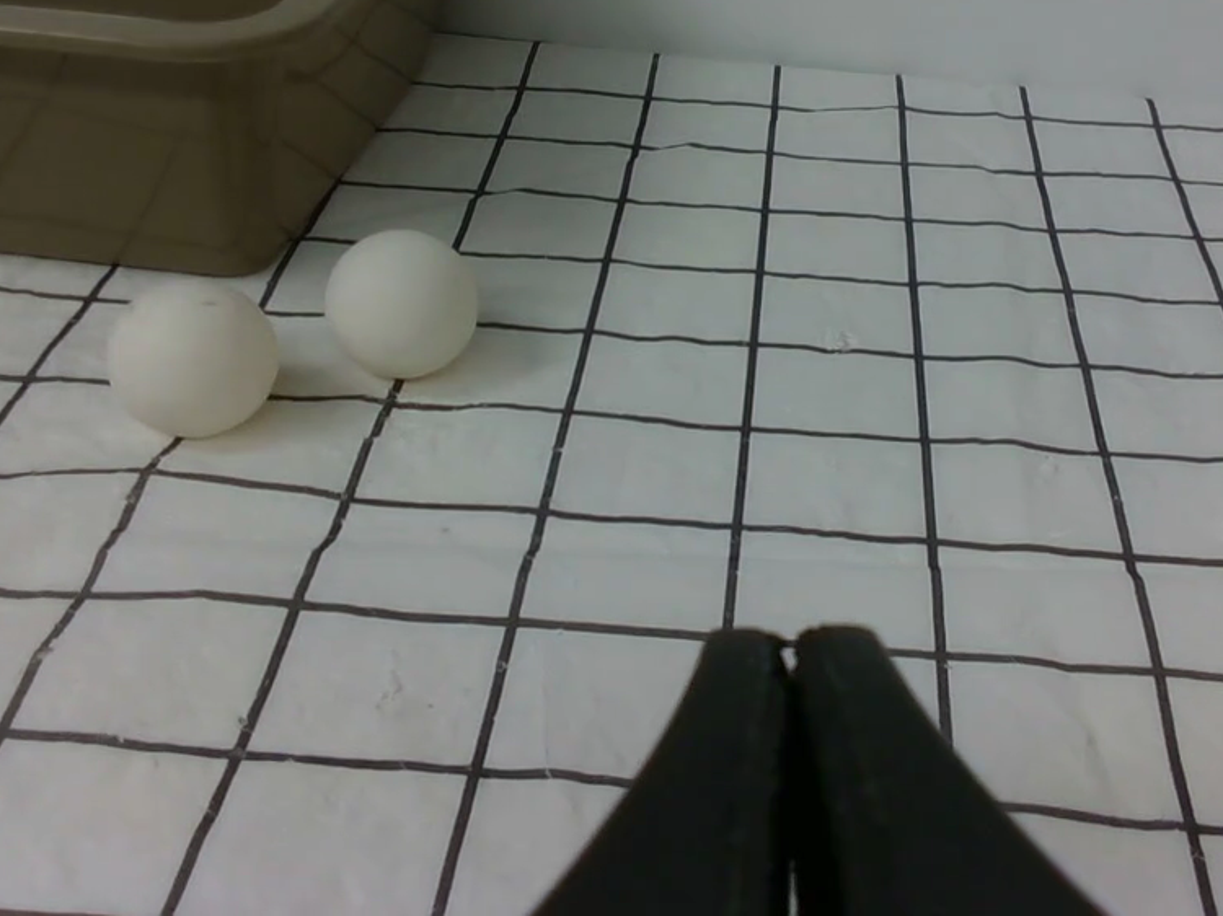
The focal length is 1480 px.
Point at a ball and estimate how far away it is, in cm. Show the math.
Location: (193, 339)
Endpoints: (193, 281), (193, 437)
Size in pixels = 437 − 281 = 156 px
Real size ≈ 3.9 cm
Distance = focal length × real size ÷ size in pixels = 1480 × 3.9 ÷ 156 = 37.0 cm
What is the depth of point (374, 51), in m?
0.483
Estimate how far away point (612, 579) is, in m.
0.341
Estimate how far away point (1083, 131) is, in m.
0.550
